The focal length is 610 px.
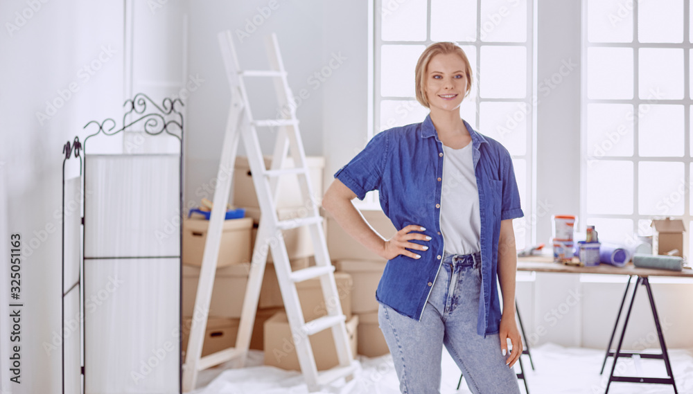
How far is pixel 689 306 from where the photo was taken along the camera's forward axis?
3.62 m

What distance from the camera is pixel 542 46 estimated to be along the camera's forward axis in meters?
3.68

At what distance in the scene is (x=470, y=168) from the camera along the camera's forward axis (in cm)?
163

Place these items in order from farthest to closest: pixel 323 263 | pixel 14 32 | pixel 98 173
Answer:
pixel 323 263
pixel 98 173
pixel 14 32

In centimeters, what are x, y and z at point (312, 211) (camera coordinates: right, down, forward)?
(-18, 8, 322)

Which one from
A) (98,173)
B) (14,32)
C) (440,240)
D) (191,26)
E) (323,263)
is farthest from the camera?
(191,26)

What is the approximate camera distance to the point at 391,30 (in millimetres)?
3832

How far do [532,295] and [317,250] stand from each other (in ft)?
4.70

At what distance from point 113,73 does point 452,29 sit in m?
2.04

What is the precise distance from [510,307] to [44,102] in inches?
68.8

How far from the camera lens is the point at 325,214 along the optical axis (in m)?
3.58

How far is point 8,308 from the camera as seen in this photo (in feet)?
6.63

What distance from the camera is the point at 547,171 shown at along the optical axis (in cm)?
371

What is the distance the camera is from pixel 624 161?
3.75 m

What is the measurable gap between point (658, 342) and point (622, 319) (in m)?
0.23

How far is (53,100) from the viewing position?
2273mm

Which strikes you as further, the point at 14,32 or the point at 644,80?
the point at 644,80

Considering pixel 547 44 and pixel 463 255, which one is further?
pixel 547 44

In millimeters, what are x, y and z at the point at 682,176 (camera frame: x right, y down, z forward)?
(2051, -127, 3732)

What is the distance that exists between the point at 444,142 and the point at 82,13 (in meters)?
1.74

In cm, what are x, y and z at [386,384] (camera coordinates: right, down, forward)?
(20, 95, 309)

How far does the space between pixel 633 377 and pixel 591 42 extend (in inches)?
78.8

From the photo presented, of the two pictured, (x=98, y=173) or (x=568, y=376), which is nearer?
(x=98, y=173)
